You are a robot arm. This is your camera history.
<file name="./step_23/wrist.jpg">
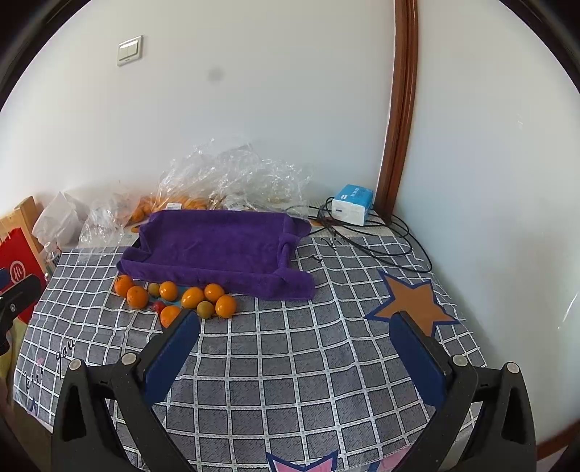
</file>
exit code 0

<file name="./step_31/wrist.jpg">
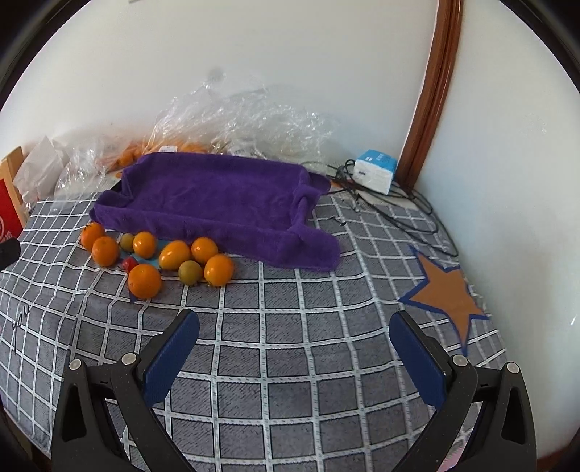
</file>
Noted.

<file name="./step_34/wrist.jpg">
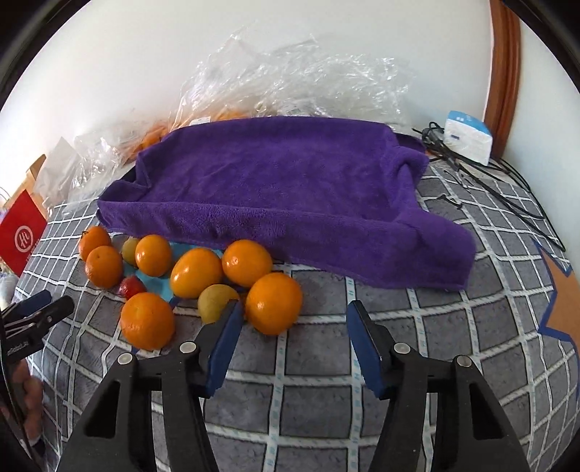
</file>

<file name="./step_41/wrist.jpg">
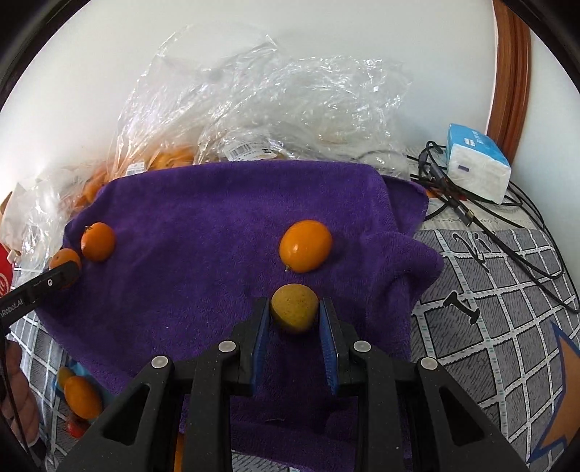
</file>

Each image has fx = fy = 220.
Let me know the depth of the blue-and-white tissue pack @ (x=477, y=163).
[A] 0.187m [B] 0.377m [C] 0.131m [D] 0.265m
[A] 0.187m
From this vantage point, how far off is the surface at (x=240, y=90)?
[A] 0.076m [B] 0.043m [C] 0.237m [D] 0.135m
[C] 0.237m
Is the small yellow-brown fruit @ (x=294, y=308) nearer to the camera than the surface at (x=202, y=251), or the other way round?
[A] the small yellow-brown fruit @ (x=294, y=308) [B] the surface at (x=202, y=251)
[A] the small yellow-brown fruit @ (x=294, y=308)
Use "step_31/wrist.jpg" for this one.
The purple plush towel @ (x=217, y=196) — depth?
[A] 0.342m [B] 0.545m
[A] 0.342m
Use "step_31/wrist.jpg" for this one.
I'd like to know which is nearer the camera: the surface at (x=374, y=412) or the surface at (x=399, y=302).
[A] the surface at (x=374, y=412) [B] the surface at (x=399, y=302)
[A] the surface at (x=374, y=412)
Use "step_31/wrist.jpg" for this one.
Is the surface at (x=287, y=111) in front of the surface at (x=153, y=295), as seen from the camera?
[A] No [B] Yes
[A] No
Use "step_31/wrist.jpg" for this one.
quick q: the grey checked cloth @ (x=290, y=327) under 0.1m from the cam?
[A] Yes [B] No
[B] No
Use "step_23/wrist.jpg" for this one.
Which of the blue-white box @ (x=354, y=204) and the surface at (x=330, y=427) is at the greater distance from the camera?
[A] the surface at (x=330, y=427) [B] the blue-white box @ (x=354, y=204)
[B] the blue-white box @ (x=354, y=204)
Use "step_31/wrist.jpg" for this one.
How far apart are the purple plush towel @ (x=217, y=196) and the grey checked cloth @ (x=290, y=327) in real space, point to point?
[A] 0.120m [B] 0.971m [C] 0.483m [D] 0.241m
[D] 0.241m
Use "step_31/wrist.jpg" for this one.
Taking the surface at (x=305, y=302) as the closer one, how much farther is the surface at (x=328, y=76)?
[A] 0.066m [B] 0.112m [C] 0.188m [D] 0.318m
[C] 0.188m
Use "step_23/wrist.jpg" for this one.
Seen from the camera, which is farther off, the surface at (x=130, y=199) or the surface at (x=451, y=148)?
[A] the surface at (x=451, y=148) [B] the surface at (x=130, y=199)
[B] the surface at (x=130, y=199)
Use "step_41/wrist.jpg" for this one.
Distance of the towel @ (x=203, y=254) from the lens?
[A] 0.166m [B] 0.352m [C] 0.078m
[A] 0.166m
